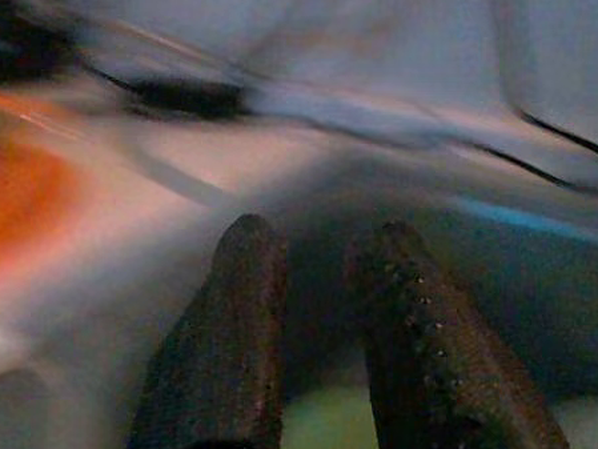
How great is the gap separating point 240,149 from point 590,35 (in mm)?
282

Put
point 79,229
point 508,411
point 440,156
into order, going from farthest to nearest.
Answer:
1. point 440,156
2. point 79,229
3. point 508,411

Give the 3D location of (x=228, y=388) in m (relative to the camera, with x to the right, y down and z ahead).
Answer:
(-0.008, 0.018, 0.061)

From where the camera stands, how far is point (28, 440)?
180 millimetres

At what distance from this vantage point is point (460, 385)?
0.206 ft

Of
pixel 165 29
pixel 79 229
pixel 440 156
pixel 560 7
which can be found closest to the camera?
pixel 79 229

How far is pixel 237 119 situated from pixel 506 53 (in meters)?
0.253

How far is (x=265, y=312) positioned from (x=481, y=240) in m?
0.351

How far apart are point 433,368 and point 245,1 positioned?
20.01 inches

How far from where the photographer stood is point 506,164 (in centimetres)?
44.6

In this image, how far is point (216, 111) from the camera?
0.526 metres

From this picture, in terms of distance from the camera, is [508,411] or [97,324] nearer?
[508,411]

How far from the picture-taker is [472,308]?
76mm

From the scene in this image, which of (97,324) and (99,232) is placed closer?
(97,324)

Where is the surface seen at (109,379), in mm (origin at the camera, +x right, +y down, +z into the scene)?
(-74, 60, 209)

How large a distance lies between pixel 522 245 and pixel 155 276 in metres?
0.258

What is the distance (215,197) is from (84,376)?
183 mm

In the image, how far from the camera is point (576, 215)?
1.251ft

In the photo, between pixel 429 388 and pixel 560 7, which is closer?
pixel 429 388

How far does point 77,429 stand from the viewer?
18.7 centimetres

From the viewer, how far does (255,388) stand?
6.2 cm

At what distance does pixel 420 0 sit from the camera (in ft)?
1.412

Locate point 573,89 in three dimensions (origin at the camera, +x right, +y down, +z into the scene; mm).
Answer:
(208, -102, 406)
